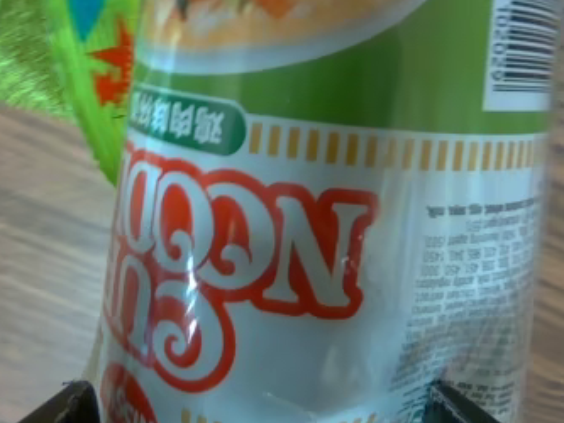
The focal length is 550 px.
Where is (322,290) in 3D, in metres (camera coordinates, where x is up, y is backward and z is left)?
(-0.012, -0.083, -0.006)

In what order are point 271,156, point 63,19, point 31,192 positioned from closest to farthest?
1. point 271,156
2. point 63,19
3. point 31,192

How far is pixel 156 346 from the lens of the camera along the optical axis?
0.086 m

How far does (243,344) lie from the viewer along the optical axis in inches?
3.26

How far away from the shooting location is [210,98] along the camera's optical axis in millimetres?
83

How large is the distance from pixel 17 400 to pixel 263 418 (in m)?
0.160

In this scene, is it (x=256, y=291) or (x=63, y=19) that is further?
(x=63, y=19)

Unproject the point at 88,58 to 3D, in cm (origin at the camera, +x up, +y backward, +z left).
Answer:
(4.2, -14.8, 5.3)

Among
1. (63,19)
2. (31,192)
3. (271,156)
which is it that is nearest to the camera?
(271,156)

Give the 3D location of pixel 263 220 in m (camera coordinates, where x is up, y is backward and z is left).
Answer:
(-0.001, -0.082, 0.003)

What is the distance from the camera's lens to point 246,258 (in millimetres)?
82

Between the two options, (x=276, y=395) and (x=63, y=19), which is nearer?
(x=276, y=395)

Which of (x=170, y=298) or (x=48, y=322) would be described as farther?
(x=48, y=322)

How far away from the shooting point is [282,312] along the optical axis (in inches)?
3.25

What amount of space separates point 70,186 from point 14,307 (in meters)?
0.054

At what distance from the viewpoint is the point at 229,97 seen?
82mm

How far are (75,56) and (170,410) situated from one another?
0.105 metres

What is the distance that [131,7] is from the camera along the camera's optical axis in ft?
0.463

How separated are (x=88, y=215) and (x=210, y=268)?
0.100 meters

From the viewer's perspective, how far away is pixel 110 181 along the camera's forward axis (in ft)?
0.536

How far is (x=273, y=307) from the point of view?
0.082 metres

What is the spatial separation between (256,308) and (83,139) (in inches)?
3.98
